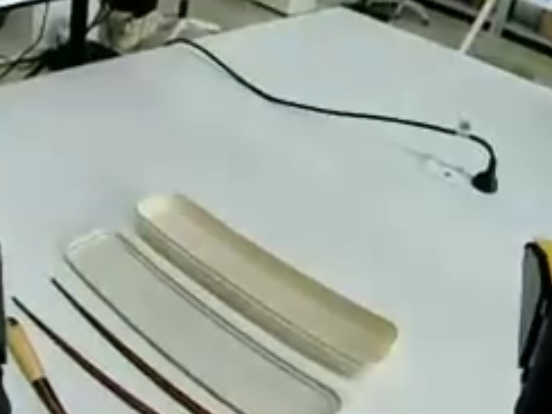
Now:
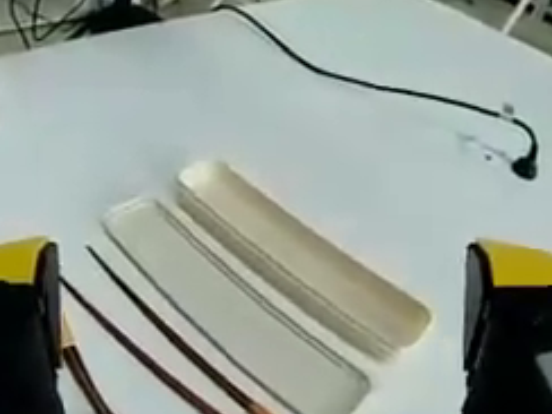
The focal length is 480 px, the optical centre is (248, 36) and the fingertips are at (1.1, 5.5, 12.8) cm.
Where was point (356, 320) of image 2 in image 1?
[321, 339]
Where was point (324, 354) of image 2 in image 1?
[292, 374]
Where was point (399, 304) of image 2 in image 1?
[364, 322]
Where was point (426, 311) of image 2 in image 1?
[392, 327]
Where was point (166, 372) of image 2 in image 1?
[135, 398]
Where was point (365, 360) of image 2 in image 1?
[334, 378]
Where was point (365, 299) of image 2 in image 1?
[330, 319]
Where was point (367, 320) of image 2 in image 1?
[333, 339]
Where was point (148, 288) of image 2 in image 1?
[113, 318]
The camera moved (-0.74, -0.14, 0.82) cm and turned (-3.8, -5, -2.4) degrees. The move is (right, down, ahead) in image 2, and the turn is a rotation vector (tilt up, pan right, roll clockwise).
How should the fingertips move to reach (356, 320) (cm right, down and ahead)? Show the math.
In image 1: (321, 339)
Lens distortion: too large to triangulate
Depth by eye: about 29.9 cm
Right of the camera: about 7.8 cm
Down from the camera: about 20.7 cm
Offset = (right, down, depth) - fingertips = (7.8, 20.7, 29.9) - (1.1, 5.5, 12.8) = (6.7, 15.2, 17.1) cm
Is that point where the fingertips would close? no
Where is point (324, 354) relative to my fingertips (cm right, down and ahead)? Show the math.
In image 1: (292, 374)
Lens distortion: too large to triangulate
Depth by eye: about 27.8 cm
Right of the camera: about 5.3 cm
Down from the camera: about 22.2 cm
Offset = (right, down, depth) - fingertips = (5.3, 22.2, 27.8) - (1.1, 5.5, 12.8) = (4.2, 16.7, 15.0) cm
Is that point where the fingertips would close? no
